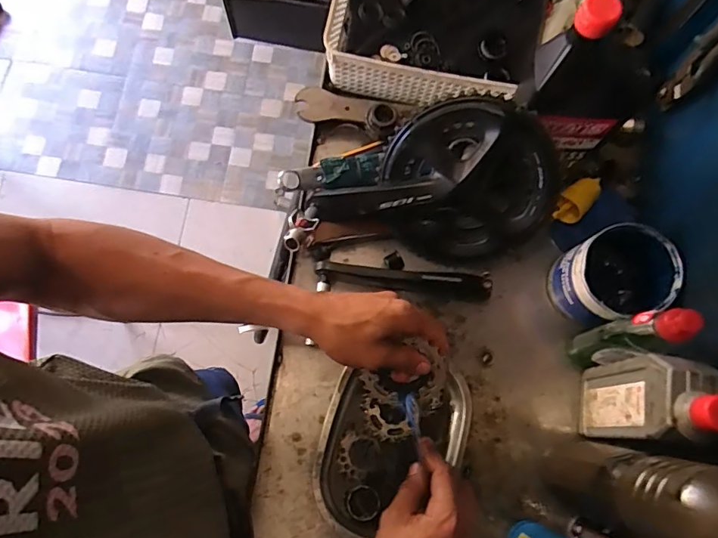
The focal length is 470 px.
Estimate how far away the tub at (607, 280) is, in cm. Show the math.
Edge pixels: (547, 275), (685, 275)
Real size ≈ 16.1 cm
Size in pixels = 685 - 547 = 138 px
Distance = focal length × real size / size in pixels = 470 × 16.1 / 138 = 54.8 cm
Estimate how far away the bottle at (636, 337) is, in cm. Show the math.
Edge pixels: (568, 352), (703, 317)
Real size ≈ 14.8 cm
Size in pixels = √((703 - 568)² + (352 - 317)²) = 139 px
Distance = focal length × real size / size in pixels = 470 × 14.8 / 139 = 50.0 cm
